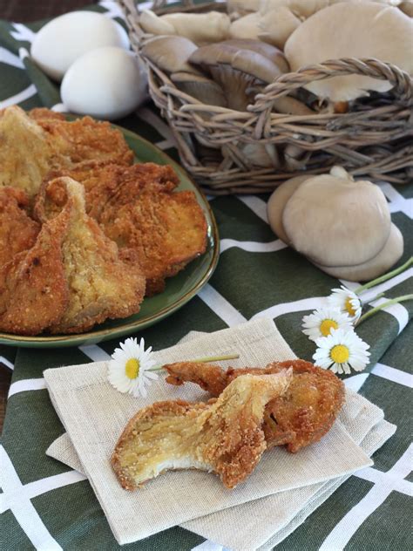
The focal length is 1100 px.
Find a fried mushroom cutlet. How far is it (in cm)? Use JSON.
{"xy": [199, 434], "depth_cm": 46.1}
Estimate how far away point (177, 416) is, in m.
0.470
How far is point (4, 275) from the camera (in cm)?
51.9
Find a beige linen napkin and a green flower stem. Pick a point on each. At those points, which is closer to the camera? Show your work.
Beige linen napkin: at (193, 486), depth ≈ 46.1 cm
Green flower stem: at (202, 360), depth ≈ 50.9 cm
Compare the depths: 46.1 < 50.9
Closer to the camera: beige linen napkin
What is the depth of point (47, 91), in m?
0.702
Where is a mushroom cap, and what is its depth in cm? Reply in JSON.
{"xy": [337, 220], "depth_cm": 56.6}
